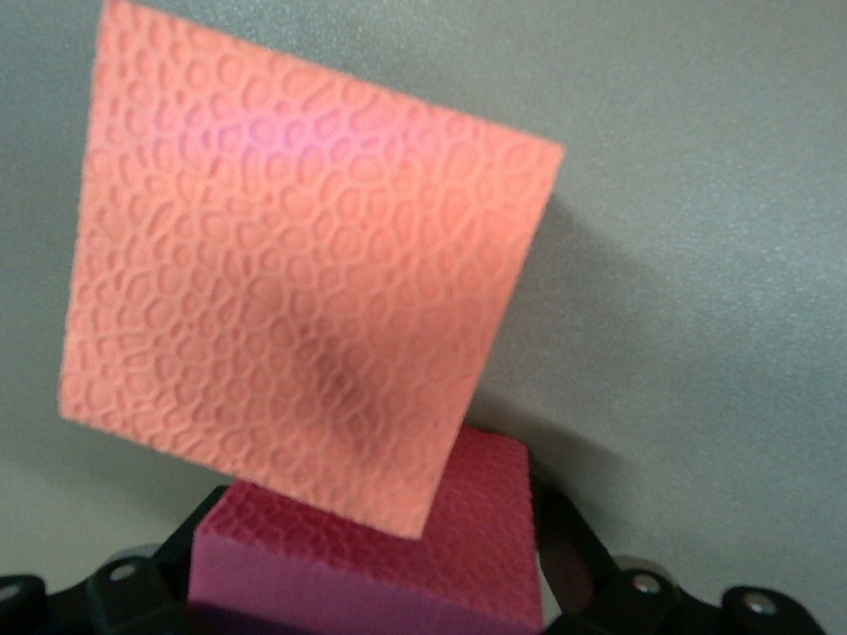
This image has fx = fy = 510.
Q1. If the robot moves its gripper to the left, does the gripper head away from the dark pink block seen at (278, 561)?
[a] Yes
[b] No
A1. [b] No

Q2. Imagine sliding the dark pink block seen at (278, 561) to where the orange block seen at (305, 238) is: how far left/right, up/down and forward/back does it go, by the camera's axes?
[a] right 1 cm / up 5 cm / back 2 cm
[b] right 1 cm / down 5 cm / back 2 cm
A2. [a] right 1 cm / up 5 cm / back 2 cm

